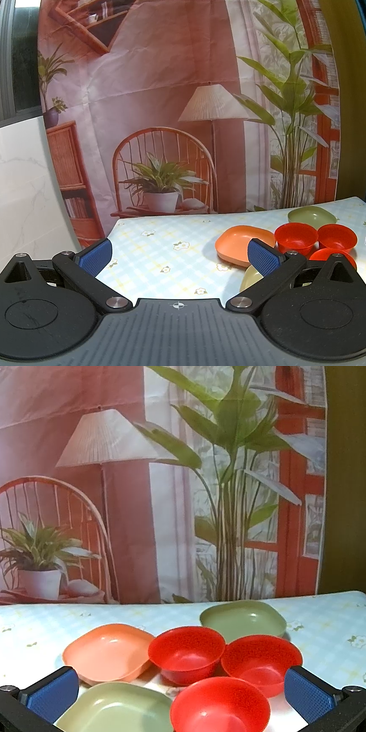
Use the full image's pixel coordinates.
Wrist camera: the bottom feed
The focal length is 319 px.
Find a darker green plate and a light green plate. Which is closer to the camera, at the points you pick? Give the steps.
Darker green plate: pixel (242, 620), depth ~ 61.3 cm
Light green plate: pixel (119, 720), depth ~ 40.1 cm
Comparison: 40.1 < 61.3
Closer to the camera: light green plate
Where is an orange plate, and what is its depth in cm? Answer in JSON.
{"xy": [109, 651], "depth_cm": 54.8}
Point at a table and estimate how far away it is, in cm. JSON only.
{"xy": [357, 632], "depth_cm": 54.2}
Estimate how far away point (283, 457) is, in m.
0.607
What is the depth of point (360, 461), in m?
0.592
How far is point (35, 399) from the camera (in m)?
0.588
